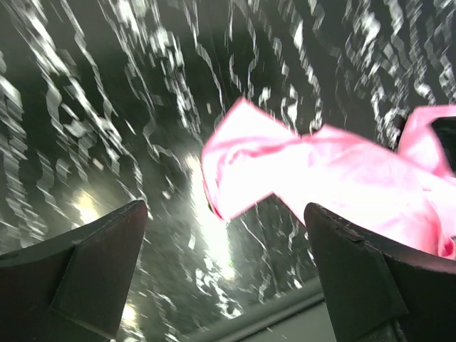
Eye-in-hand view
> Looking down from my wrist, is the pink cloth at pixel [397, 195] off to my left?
no
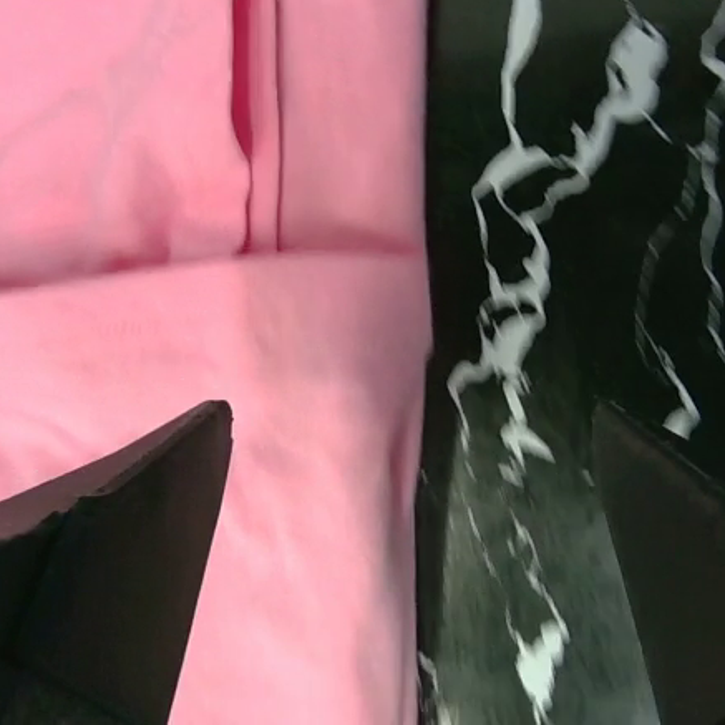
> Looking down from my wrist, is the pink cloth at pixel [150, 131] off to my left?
yes
